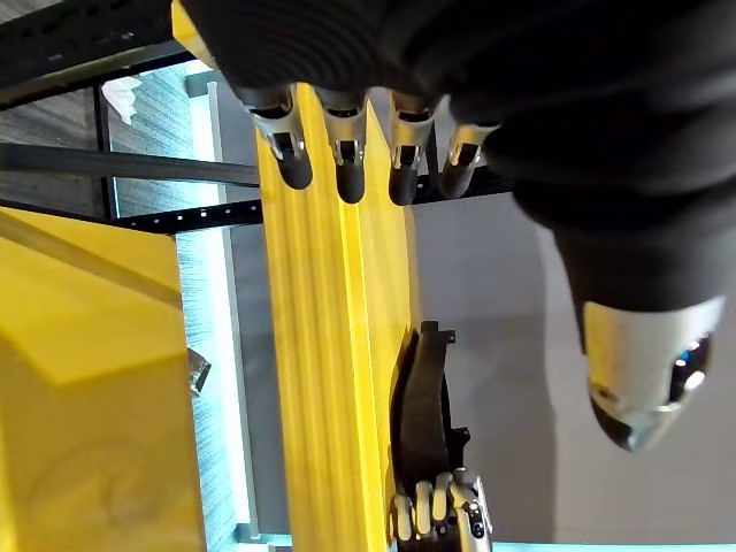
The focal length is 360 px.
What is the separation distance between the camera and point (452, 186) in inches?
6.68

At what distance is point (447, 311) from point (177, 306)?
572mm

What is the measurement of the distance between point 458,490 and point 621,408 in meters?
0.236

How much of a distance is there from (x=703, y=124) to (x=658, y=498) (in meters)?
1.041

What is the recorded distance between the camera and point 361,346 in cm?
24.1

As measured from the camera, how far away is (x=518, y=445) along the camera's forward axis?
83.8 cm

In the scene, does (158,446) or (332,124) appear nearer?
(332,124)

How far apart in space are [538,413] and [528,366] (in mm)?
110

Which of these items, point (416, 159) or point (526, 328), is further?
point (526, 328)

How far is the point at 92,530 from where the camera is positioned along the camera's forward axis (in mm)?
432

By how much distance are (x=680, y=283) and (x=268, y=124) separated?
11.0cm

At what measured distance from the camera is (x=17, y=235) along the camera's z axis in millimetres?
393

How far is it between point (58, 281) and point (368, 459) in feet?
1.415

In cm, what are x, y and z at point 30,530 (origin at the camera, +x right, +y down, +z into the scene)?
(-35.9, 24.3, 36.6)

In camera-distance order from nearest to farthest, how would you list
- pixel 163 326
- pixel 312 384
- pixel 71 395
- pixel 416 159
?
pixel 416 159, pixel 312 384, pixel 71 395, pixel 163 326

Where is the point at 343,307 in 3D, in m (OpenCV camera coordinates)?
(-0.021, 0.007, 0.236)

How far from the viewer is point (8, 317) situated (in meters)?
0.372

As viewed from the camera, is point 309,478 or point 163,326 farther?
point 163,326

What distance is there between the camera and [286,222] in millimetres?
244

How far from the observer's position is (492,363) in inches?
33.29

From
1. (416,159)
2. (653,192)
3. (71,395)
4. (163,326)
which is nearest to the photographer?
(653,192)

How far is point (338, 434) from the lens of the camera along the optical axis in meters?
0.242

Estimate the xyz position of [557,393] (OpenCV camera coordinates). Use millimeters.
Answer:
(410, 220, 816)
